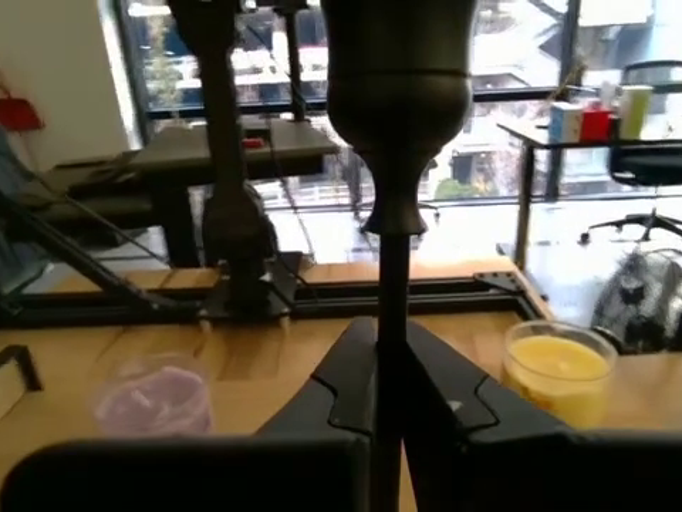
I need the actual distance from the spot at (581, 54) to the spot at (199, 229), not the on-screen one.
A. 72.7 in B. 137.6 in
B
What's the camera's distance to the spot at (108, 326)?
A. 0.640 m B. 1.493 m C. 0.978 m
A
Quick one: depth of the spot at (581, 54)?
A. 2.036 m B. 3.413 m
B
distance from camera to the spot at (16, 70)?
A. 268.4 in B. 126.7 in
B
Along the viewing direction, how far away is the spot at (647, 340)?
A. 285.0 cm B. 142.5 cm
B
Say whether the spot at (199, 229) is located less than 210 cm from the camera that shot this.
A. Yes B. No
A
